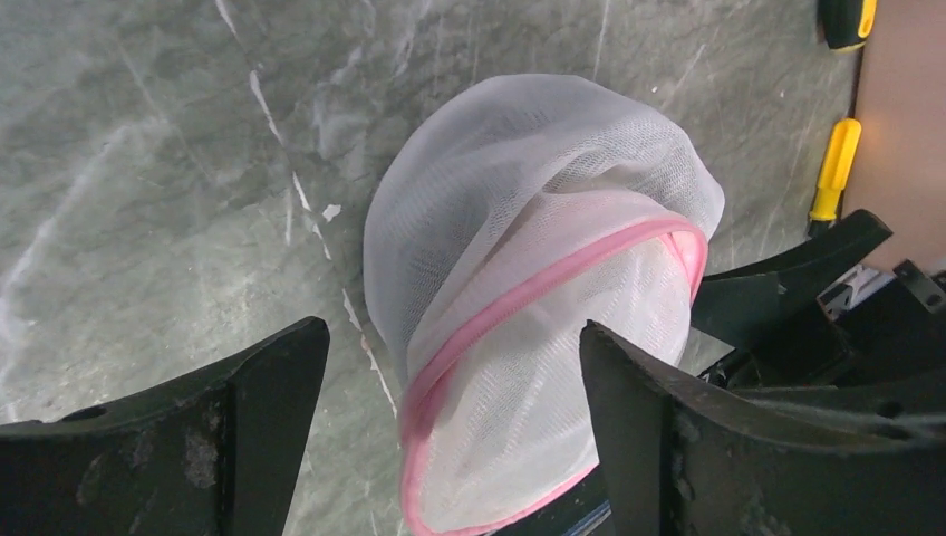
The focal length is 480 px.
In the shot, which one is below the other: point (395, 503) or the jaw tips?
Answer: Point (395, 503) appears below the jaw tips in the shot.
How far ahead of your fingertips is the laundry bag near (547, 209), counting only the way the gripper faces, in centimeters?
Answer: Something like 3.0 centimeters.
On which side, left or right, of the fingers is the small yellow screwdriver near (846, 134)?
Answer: Looks like right.
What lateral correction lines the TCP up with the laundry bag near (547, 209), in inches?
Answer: Close to 1.2 inches right.
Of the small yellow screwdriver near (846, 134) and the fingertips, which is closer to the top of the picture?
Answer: The small yellow screwdriver near (846, 134) is closer to the top edge than the fingertips.
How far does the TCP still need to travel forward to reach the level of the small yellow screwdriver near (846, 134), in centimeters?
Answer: Roughly 25.2 centimeters ahead of the tips.
